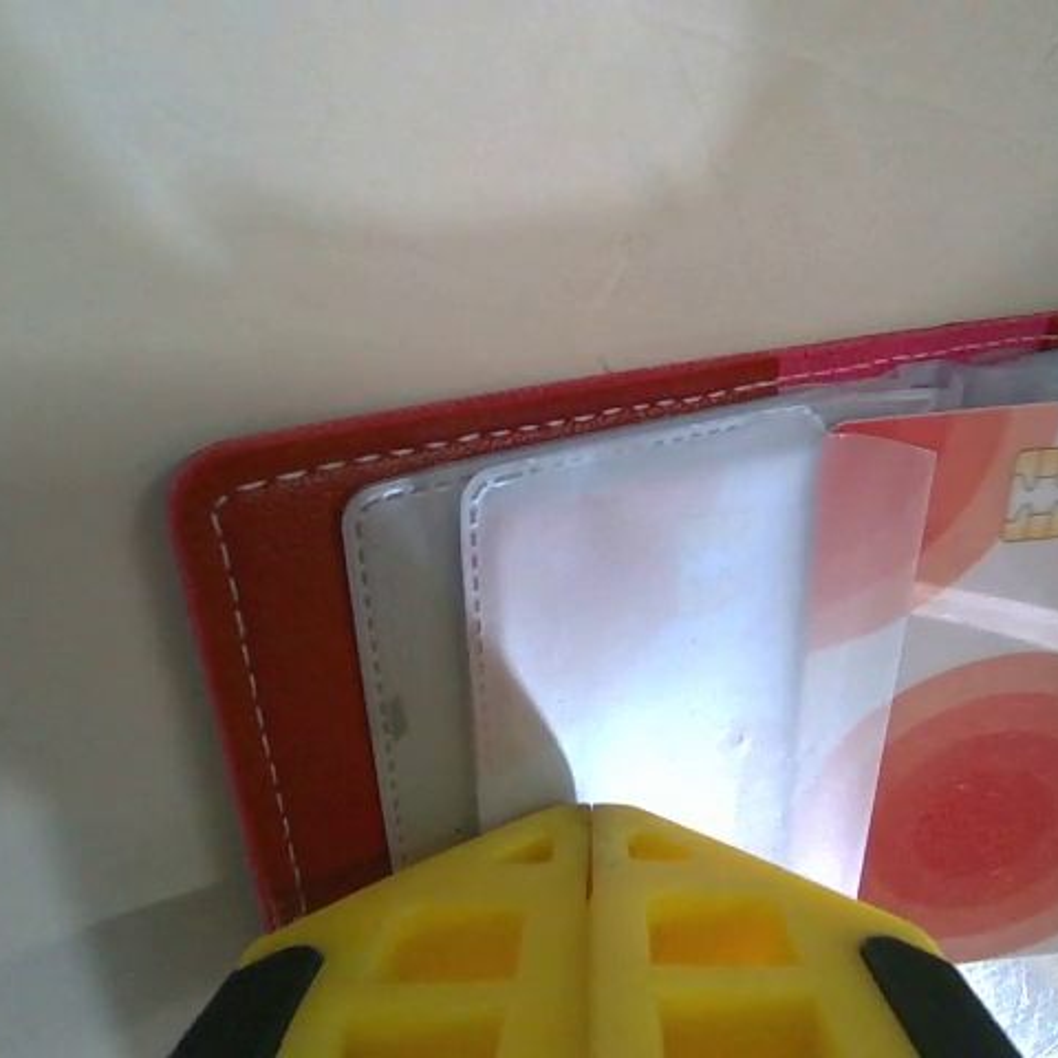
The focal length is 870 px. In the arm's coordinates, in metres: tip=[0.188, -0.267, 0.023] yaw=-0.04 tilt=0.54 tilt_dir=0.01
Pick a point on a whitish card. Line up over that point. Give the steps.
Whitish card: at (1017, 730)
Spot straight below the gripper: (556, 808)
Gap right in the picture: about 0.059 m
Gap up in the picture: about -0.002 m
Picture right, in the arm's axes = (cos(yaw), sin(yaw)) = (cos(-0.04), sin(-0.04)) = (0.999, -0.040)
Picture up, in the arm's axes = (-sin(yaw), cos(yaw)) = (0.040, 0.999)
Move = gap right * picture right + gap up * picture up = 0.059 * (0.999, -0.040) + (-0.002) * (0.040, 0.999) = (0.059, -0.004) m
New position = tip + move = (0.188, -0.267) + (0.059, -0.004) = (0.247, -0.271) m
Distance to move = sqrt(0.059^2 + (-0.004)^2) = 0.059 m
Lined up to begin with (within 0.02 m)? 0.059 >= 0.02, so no
